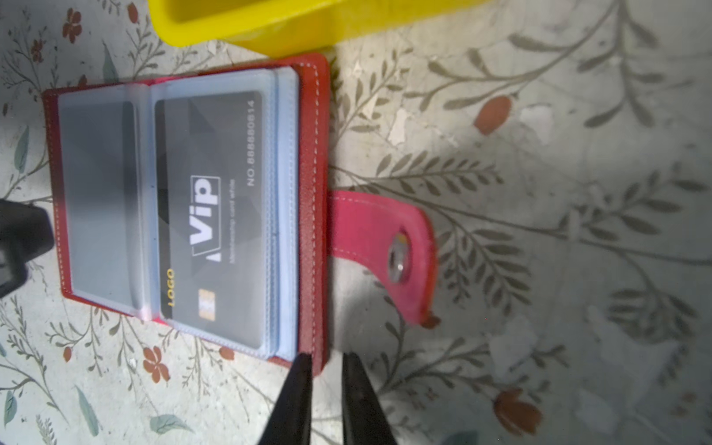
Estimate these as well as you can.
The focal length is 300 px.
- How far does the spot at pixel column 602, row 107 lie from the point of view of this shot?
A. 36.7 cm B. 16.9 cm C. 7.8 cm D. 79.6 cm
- C
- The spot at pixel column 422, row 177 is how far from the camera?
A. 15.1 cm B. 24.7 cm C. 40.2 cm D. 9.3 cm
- D
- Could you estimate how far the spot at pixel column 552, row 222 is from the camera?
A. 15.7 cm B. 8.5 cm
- B
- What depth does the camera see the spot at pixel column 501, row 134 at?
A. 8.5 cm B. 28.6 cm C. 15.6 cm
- A
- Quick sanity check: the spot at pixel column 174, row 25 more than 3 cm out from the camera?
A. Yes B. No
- A
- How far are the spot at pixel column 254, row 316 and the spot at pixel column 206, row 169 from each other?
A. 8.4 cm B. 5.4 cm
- B
